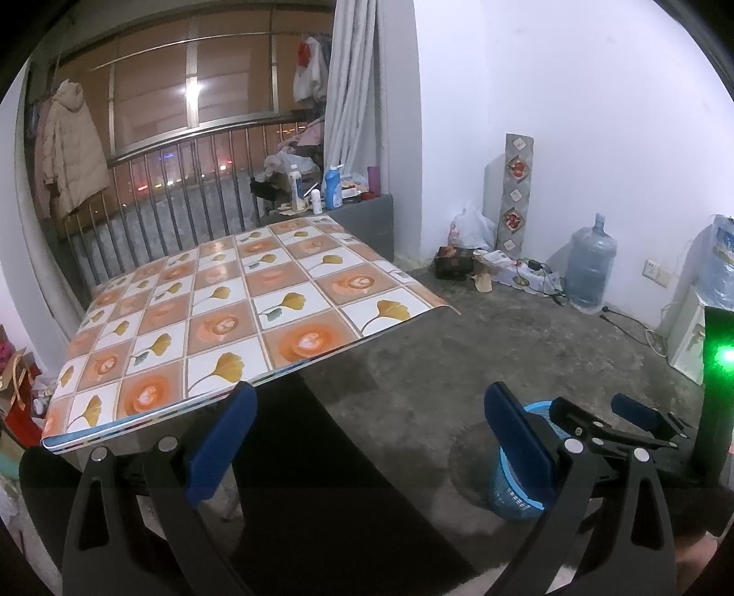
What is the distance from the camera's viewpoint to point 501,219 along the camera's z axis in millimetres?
1352

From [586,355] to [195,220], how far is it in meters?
2.789

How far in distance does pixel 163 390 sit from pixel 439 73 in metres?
1.606

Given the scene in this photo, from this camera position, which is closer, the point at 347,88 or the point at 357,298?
the point at 357,298

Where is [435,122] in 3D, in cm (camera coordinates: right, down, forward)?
(33.9, -92.0, 115.4)

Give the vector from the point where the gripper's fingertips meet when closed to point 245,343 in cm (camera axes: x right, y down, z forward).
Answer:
(-12.9, 0.3, 15.1)

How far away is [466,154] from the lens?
1.339 meters

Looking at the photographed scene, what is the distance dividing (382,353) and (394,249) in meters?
0.867

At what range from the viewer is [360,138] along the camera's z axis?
1.392 metres

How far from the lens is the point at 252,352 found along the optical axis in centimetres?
26.7

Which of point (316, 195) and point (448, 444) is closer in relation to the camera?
point (448, 444)

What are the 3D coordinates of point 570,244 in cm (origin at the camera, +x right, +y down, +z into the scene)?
(95.5, -29.7, 105.2)

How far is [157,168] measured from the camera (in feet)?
5.512

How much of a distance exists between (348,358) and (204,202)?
2.072 m

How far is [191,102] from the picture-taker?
4.992ft

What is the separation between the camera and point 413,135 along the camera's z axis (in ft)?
3.931

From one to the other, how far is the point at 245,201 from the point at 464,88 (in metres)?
1.991

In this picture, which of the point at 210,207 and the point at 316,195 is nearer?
the point at 316,195

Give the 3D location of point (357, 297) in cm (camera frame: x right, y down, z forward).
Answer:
(-1.1, -1.3, 34.0)

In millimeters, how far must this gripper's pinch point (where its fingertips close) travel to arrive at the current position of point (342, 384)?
668

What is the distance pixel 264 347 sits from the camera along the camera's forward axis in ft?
0.898

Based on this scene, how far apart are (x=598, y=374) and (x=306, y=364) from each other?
931mm

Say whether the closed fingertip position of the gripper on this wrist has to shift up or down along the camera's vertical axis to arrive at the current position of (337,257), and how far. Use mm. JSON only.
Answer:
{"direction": "up", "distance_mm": 117}

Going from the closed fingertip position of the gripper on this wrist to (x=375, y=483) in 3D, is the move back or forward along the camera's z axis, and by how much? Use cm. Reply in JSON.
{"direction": "forward", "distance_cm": 9.8}

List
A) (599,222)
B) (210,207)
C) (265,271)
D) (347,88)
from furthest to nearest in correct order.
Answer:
(210,207) → (347,88) → (599,222) → (265,271)

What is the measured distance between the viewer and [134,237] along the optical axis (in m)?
1.744

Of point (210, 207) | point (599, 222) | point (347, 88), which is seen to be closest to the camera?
point (599, 222)
